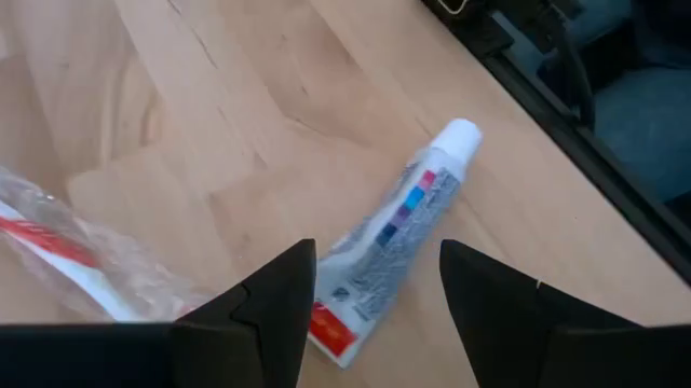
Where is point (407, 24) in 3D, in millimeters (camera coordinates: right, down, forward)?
(32, -95, 190)

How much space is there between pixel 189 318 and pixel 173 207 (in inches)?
3.54

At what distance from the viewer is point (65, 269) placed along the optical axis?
0.115 metres

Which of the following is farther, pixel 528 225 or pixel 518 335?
pixel 528 225

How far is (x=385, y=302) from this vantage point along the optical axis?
0.399 ft

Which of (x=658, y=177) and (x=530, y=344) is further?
(x=658, y=177)

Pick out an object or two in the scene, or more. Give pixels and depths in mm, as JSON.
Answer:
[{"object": "toothpaste tube", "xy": [394, 231], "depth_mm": 119}, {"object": "wrapped toothbrush", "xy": [65, 259], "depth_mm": 117}]

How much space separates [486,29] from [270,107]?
4.74 inches

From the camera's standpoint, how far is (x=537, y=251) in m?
0.141

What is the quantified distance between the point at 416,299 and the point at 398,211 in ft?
0.116

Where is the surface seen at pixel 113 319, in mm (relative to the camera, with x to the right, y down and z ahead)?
(-82, 43, 121)

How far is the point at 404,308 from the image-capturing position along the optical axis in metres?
0.129

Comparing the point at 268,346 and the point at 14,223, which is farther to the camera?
the point at 14,223

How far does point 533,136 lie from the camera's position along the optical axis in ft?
0.541

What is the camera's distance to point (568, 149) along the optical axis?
0.534 feet

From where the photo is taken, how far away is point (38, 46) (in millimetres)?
168

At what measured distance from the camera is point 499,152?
0.525ft

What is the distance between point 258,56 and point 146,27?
0.201 feet
